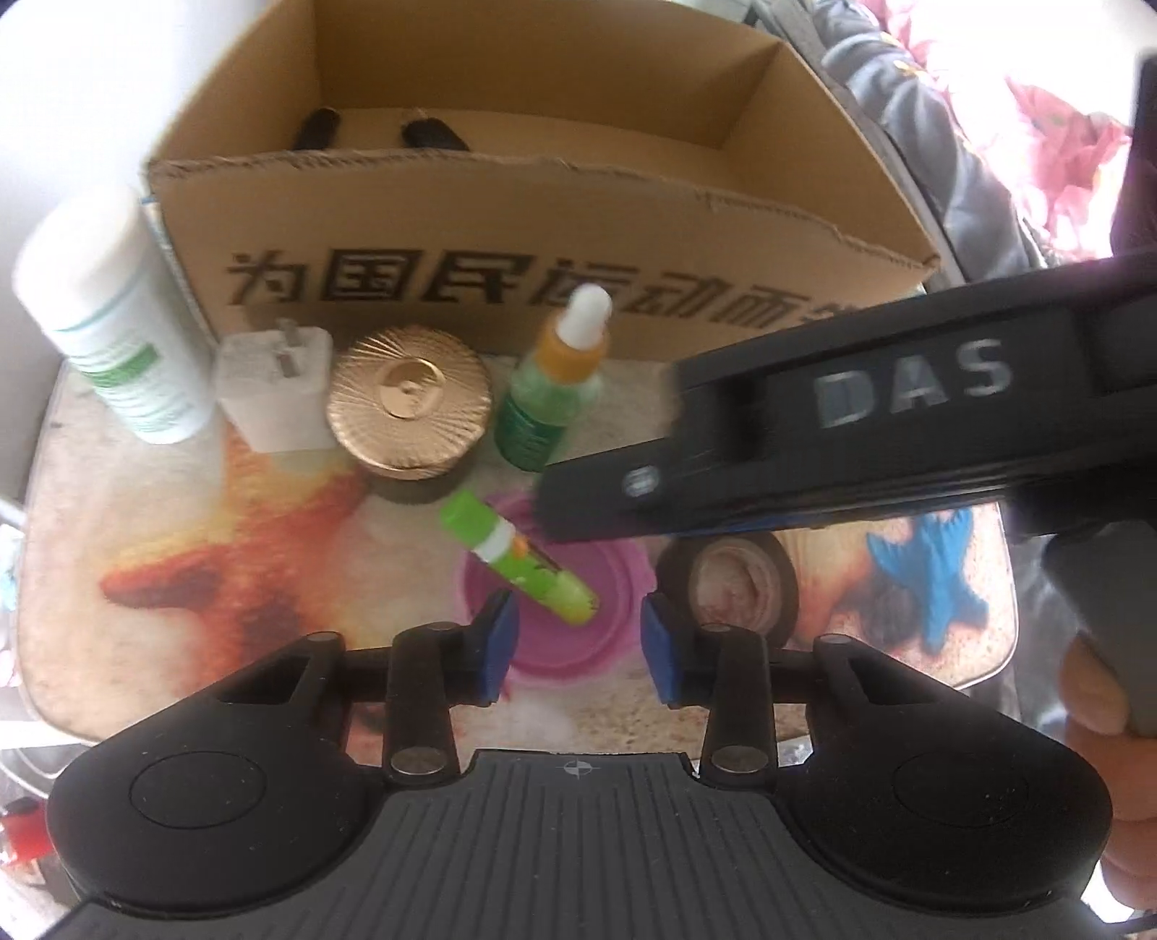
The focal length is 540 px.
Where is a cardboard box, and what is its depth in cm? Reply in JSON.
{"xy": [656, 151], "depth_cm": 33.8}
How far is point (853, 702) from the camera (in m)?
0.07
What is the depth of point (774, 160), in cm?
29.9
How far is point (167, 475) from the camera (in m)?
0.18
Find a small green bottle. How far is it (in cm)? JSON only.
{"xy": [552, 383], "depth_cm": 17.1}
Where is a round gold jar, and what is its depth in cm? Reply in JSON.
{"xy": [411, 403], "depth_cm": 17.7}
